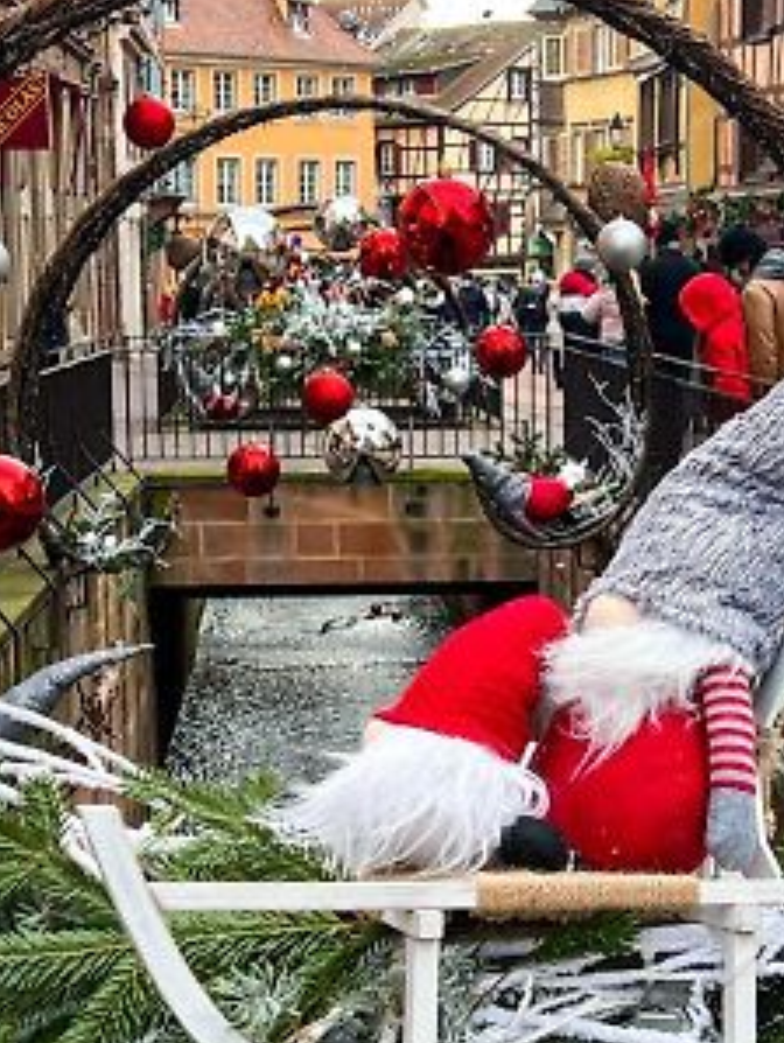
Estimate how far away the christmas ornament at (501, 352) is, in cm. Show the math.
Opposite edges: (501, 324), (501, 381)
True span: about 29.3 cm
Span in pixels = 381 - 324 = 57 px
Focal length: about 2340 px
Depth = focal length * true span / span in pixels = 2340 * 29.3 / 57 = 1202.8 cm
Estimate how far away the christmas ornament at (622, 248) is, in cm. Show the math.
Opposite edges: (622, 216), (622, 274)
True span: about 23.8 cm
Span in pixels = 274 - 216 = 58 px
Depth = focal length * true span / span in pixels = 2340 * 23.8 / 58 = 960.2 cm
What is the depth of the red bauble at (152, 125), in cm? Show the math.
Opposite edges: (148, 93), (148, 151)
True span: about 22.2 cm
Span in pixels = 151 - 93 = 58 px
Depth = focal length * true span / span in pixels = 2340 * 22.2 / 58 = 895.7 cm
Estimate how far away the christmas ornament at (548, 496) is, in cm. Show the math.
Opposite edges: (544, 474), (544, 523)
True span: about 20.2 cm
Span in pixels = 523 - 474 = 49 px
Depth = focal length * true span / span in pixels = 2340 * 20.2 / 49 = 964.7 cm
